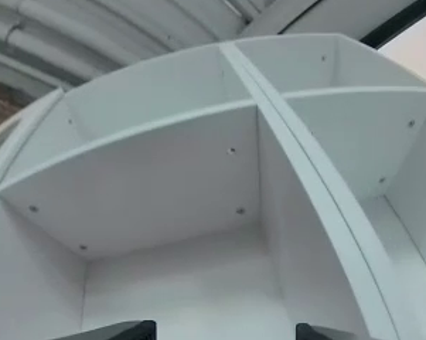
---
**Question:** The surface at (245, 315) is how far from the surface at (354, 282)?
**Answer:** 266 mm

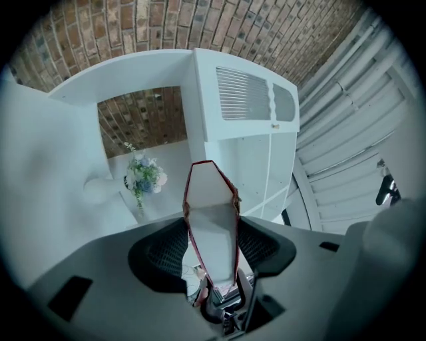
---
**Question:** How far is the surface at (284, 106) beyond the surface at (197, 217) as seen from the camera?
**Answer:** 351 mm

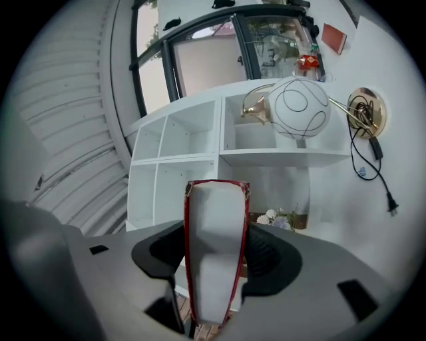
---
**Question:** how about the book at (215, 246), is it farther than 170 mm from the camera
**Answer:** No

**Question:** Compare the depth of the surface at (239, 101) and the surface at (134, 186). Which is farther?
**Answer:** The surface at (134, 186)

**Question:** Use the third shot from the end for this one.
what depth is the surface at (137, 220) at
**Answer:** 354 mm

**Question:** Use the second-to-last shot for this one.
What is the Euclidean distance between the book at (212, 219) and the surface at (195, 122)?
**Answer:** 332 mm

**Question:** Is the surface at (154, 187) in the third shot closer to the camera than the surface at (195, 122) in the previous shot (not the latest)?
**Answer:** No

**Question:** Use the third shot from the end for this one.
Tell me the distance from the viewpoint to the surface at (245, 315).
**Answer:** 292 mm

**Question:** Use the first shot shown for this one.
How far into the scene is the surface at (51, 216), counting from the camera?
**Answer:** 312 mm

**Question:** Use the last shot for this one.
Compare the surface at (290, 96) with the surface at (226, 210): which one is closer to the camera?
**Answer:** The surface at (226, 210)

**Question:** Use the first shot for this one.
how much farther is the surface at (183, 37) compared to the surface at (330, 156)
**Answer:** 1065 mm

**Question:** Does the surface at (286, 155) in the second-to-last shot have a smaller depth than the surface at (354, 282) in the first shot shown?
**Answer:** No

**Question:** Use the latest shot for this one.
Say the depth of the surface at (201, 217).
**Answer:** 77 mm

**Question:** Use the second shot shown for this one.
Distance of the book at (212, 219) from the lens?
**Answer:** 79 mm

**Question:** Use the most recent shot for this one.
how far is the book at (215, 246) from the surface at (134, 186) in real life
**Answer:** 795 mm

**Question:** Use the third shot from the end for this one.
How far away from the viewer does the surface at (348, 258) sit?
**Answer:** 104 mm

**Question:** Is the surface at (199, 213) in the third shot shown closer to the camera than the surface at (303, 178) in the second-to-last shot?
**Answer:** Yes

